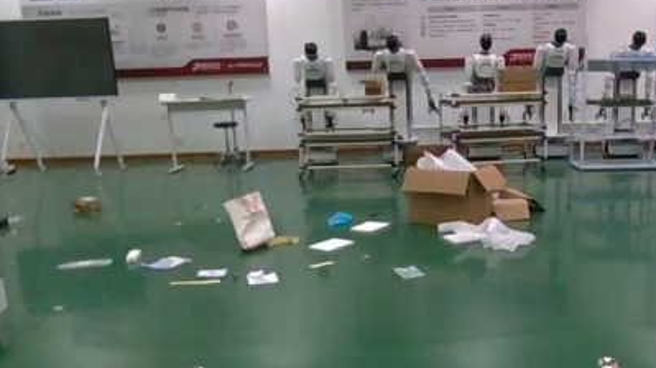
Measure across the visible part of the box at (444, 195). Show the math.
True size ≈ 54.3 cm
Endpoints: (408, 196), (490, 194)
Apparent size = √((490 − 408)² + (196 − 194)²) = 82 px
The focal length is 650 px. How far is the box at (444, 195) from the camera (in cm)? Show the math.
Depth = focal length × true size ÷ apparent size = 650 × 54.3 ÷ 82 = 430.4 cm
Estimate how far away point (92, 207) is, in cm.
498.5
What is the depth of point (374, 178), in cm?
563.3
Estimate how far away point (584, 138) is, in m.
5.760
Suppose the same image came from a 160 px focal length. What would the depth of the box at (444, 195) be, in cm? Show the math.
Depth = focal length × true size ÷ apparent size = 160 × 54.3 ÷ 82 = 106.0 cm
